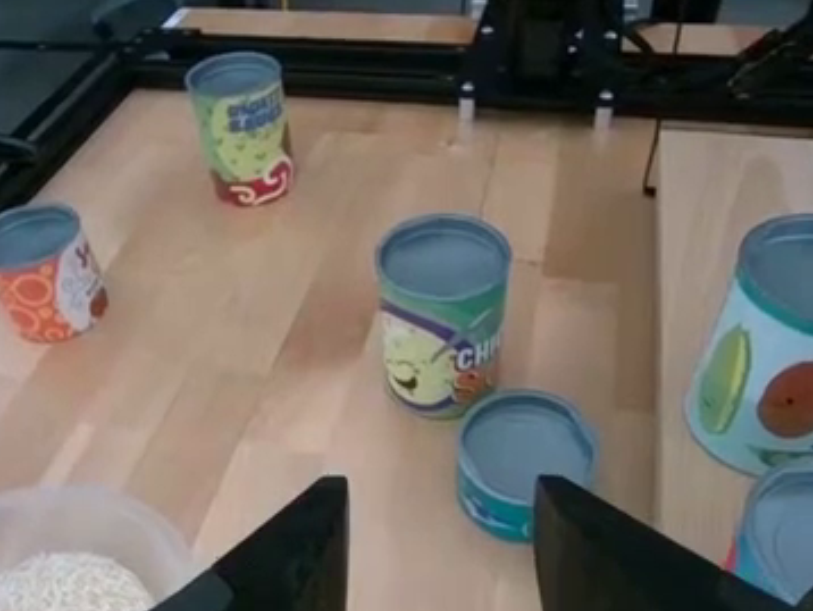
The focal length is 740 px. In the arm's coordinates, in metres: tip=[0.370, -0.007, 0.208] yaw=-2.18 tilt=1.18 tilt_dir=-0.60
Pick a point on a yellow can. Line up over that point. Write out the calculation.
Yellow can: pixel (237, 123)
Spot straight below the gripper: below the picture
Gap right in the picture ≈ -0.101 m
Gap up in the picture ≈ 0.400 m
Picture right, in the arm's axes = (cos(yaw), sin(yaw)) = (cos(-2.18), sin(-2.18)) = (-0.572, -0.820)
Picture up, in the arm's axes = (-sin(yaw), cos(yaw)) = (0.820, -0.572)
Move = gap right × picture right + gap up × picture up = -0.101 × (-0.572, -0.820) + 0.400 × (0.820, -0.572) = (0.386, -0.146) m
Target = tip + move = (0.370, -0.007) + (0.386, -0.146) = (0.756, -0.153) m
Distance to move = √(0.386² + (-0.146)²) = 0.413 m
Lined up before moving (within 0.02 m)? 0.413 ≥ 0.02, so no
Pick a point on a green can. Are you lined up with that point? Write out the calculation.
Green can: pixel (443, 312)
Spot straight below the gripper: below the picture
Gap right in the picture ≈ 0.020 m
Gap up in the picture ≈ 0.197 m
Picture right, in the arm's axes = (cos(yaw), sin(yaw)) = (cos(-2.18), sin(-2.18)) = (-0.572, -0.820)
Picture up, in the arm's axes = (-sin(yaw), cos(yaw)) = (0.820, -0.572)
Move = gap right × picture right + gap up × picture up = 0.020 × (-0.572, -0.820) + 0.197 × (0.820, -0.572) = (0.150, -0.129) m
Target = tip + move = (0.370, -0.007) + (0.150, -0.129) = (0.520, -0.136) m
Distance to move = √(0.150² + (-0.129)²) = 0.198 m
Lined up (within 0.02 m)? 0.198 ≥ 0.02, so no
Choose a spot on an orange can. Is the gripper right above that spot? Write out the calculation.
Orange can: pixel (42, 271)
Spot straight below the gripper: below the picture
Gap right in the picture ≈ -0.199 m
Gap up in the picture ≈ 0.276 m
Picture right, in the arm's axes = (cos(yaw), sin(yaw)) = (cos(-2.18), sin(-2.18)) = (-0.572, -0.820)
Picture up, in the arm's axes = (-sin(yaw), cos(yaw)) = (0.820, -0.572)
Move = gap right × picture right + gap up × picture up = -0.199 × (-0.572, -0.820) + 0.276 × (0.820, -0.572) = (0.340, 0.005) m
Target = tip + move = (0.370, -0.007) + (0.340, 0.005) = (0.710, -0.002) m
Distance to move = √(0.340² + 0.005²) = 0.340 m
Lined up (within 0.02 m)? 0.340 ≥ 0.02, so no
